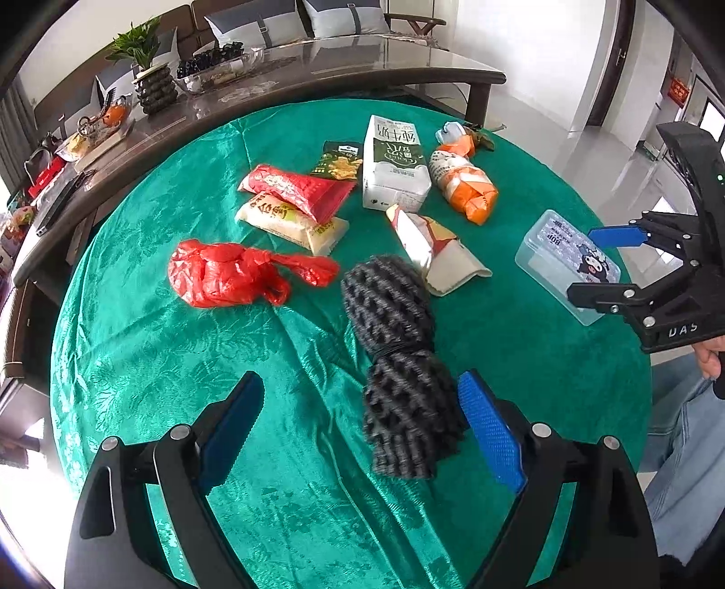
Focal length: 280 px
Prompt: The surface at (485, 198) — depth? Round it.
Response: Looks like 8 in.

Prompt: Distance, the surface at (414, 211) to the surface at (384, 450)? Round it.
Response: About 7 in.

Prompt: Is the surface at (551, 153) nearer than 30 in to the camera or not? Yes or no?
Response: no

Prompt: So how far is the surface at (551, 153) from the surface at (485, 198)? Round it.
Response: approx 63 in

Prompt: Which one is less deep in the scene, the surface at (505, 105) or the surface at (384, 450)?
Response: The surface at (384, 450), I think.

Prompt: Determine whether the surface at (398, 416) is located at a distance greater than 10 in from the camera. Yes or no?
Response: no

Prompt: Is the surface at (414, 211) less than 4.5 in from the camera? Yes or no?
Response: no

